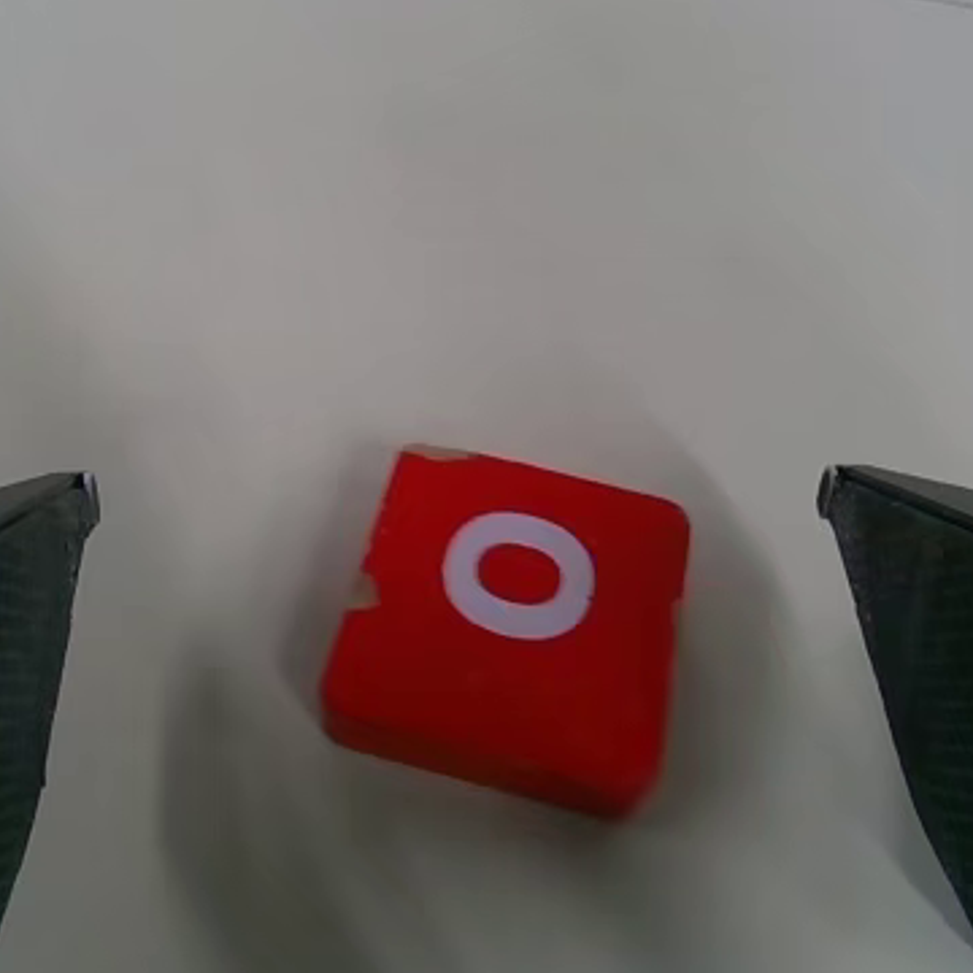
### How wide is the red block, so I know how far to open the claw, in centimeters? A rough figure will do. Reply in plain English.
The red block: about 3 cm.

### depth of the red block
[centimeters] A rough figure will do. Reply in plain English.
Around 10 cm.

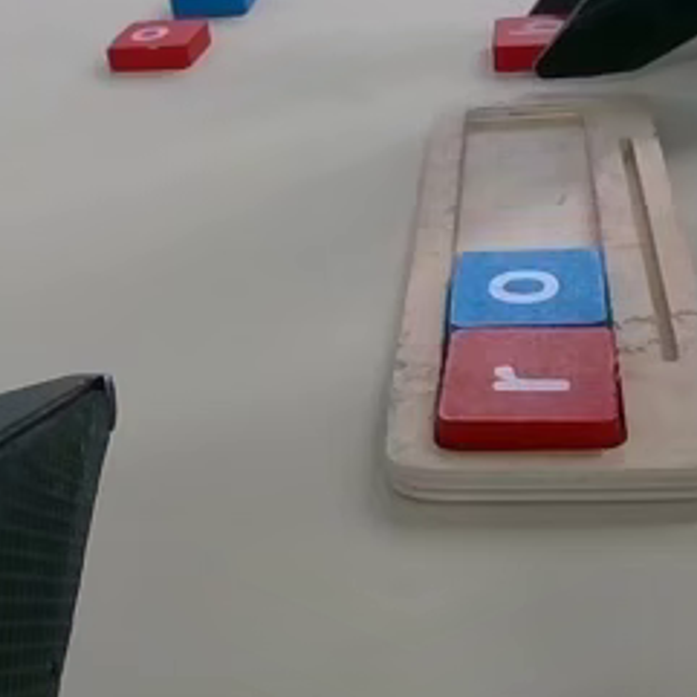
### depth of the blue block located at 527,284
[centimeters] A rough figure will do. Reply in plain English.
Around 23 cm.

